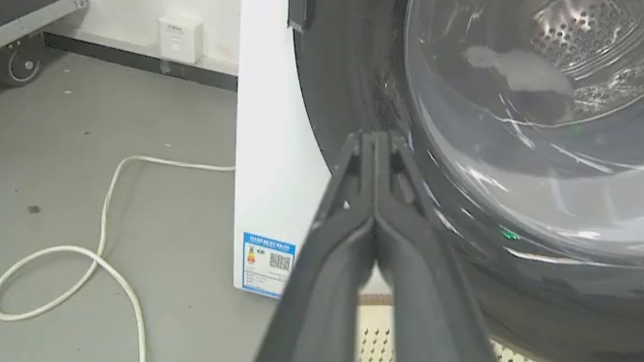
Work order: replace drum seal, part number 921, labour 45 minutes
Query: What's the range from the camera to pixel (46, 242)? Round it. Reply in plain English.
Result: The distance between the lens and pixel (46, 242) is 0.78 meters.
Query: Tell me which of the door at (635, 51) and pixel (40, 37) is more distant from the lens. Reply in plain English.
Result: In terms of distance to the camera, between the door at (635, 51) and pixel (40, 37) the larger belongs to pixel (40, 37).
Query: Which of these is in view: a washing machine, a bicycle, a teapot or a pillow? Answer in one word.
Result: Washer
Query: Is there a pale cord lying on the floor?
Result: Yes, there is
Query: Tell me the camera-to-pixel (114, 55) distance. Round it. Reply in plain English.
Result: Relative to the camera, pixel (114, 55) sits at a depth of 1.21 meters.
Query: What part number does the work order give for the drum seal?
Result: Part number 921
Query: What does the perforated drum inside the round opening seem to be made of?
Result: Shiny metal
